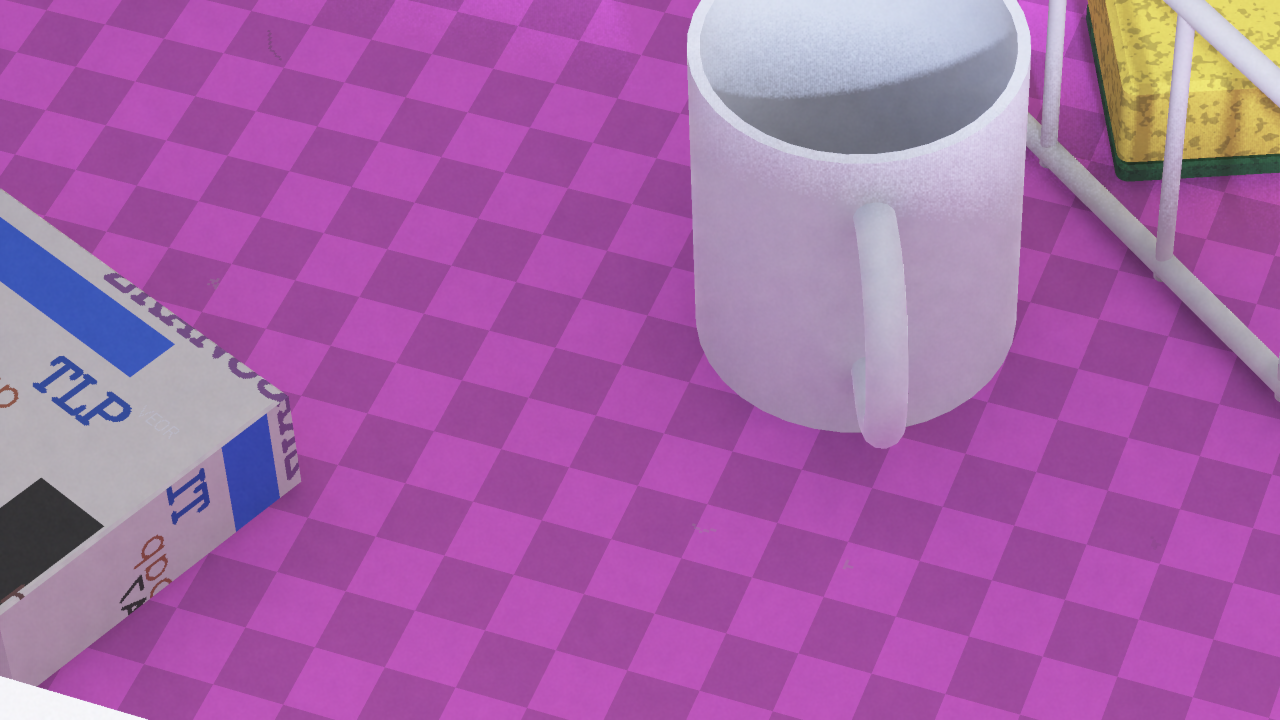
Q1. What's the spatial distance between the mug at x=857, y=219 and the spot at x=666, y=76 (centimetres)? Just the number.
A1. 16.0

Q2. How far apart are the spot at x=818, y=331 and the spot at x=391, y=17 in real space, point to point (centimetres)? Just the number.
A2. 19.3

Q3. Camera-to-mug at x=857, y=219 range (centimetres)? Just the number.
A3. 87.9

